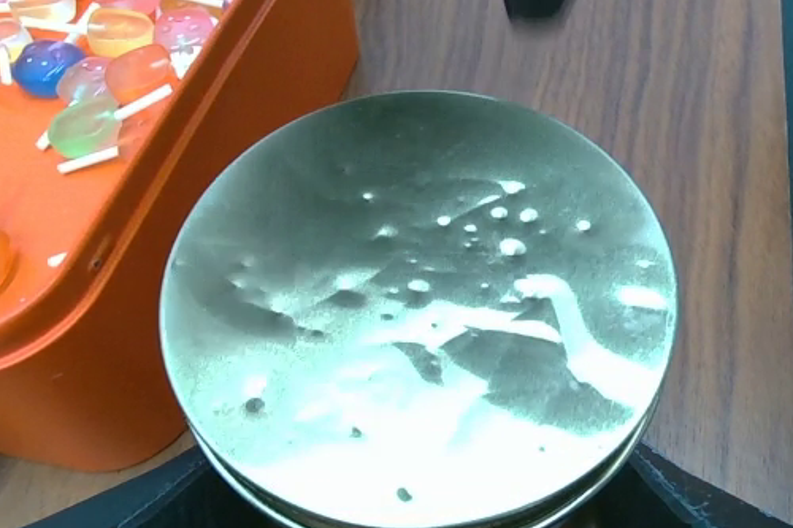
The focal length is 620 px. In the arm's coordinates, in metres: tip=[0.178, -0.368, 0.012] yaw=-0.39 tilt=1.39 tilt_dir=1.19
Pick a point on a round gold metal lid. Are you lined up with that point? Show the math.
Round gold metal lid: at (419, 297)
Spot straight below the gripper: (432, 436)
Offset right in the picture ≈ 0.004 m
Offset up in the picture ≈ -0.001 m
Picture right, in the arm's axes = (cos(yaw), sin(yaw)) = (cos(-0.39), sin(-0.39)) = (0.925, -0.380)
Picture up, in the arm's axes = (-sin(yaw), cos(yaw)) = (0.380, 0.925)
Move = offset right × picture right + offset up × picture up = 0.004 × (0.925, -0.380) + (-0.001) × (0.380, 0.925) = (0.003, -0.002) m
New position = tip + move = (0.178, -0.368) + (0.003, -0.002) = (0.181, -0.370) m
Length of the move = √(0.003² + (-0.002)²) = 0.004 m
Lined up (within 0.02 m)? 0.004 < 0.02, so yes
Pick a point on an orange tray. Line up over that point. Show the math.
Orange tray: at (56, 370)
Spot straight below the gripper: (432, 436)
Offset right in the picture ≈ -0.066 m
Offset up in the picture ≈ -0.002 m
Picture right, in the arm's axes = (cos(yaw), sin(yaw)) = (cos(-0.39), sin(-0.39)) = (0.925, -0.380)
Picture up, in the arm's axes = (-sin(yaw), cos(yaw)) = (0.380, 0.925)
Move = offset right × picture right + offset up × picture up = -0.066 × (0.925, -0.380) + (-0.002) × (0.380, 0.925) = (-0.062, 0.023) m
New position = tip + move = (0.178, -0.368) + (-0.062, 0.023) = (0.116, -0.345) m
Length of the move = √((-0.062)² + 0.023²) = 0.066 m
Lined up already (within 0.02 m)? 0.066 ≥ 0.02, so no
